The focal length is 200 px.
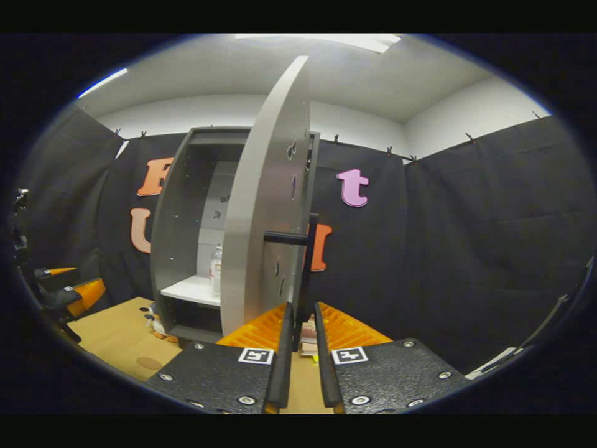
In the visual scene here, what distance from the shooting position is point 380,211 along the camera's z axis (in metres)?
1.045

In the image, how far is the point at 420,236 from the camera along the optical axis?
97.8 centimetres

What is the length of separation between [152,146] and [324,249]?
4.391 ft

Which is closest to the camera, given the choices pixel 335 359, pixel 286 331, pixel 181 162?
pixel 335 359

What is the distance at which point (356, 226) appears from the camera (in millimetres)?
1012

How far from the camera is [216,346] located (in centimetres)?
6.5

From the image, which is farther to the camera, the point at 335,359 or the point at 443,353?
the point at 443,353

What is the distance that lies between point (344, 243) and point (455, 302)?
2.301ft

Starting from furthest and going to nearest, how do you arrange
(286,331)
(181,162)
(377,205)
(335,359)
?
(377,205)
(181,162)
(286,331)
(335,359)

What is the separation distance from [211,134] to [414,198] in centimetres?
114.2

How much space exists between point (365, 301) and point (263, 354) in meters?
1.058

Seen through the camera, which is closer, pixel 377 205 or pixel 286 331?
pixel 286 331

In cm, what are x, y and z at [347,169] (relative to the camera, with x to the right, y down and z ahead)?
(28.6, -36.0, 108.1)

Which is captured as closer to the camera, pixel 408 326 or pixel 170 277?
pixel 170 277

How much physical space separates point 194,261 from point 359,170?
3.373ft

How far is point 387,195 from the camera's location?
1069mm

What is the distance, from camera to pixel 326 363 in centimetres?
6.2

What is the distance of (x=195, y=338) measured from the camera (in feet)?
1.676

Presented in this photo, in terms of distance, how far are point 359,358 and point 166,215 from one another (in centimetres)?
61.5

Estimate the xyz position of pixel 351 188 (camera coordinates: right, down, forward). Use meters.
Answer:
(0.292, -0.221, 1.044)

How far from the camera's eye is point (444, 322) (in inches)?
26.65

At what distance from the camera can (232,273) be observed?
11.3cm

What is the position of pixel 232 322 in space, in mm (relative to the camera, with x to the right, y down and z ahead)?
(-43, 71, 107)
